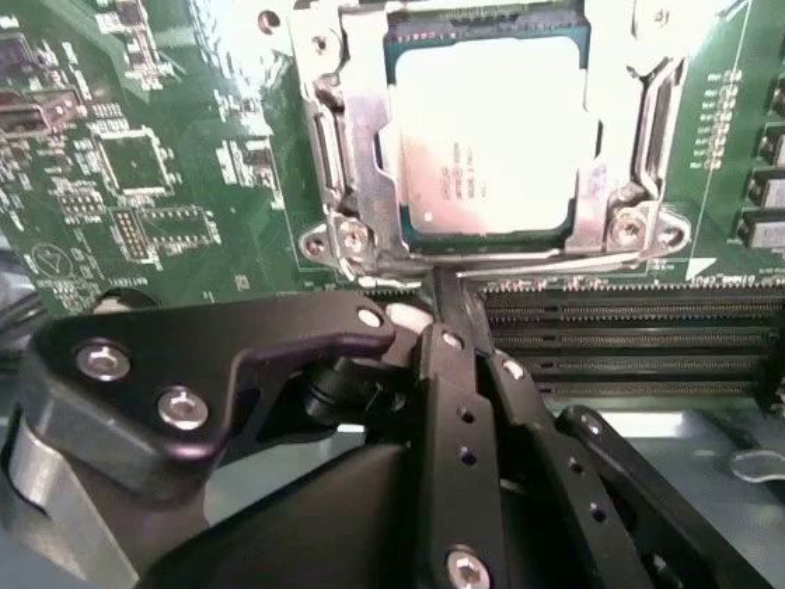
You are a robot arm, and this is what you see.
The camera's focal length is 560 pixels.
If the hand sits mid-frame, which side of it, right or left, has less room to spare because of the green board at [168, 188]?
left
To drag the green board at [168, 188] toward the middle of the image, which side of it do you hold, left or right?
right
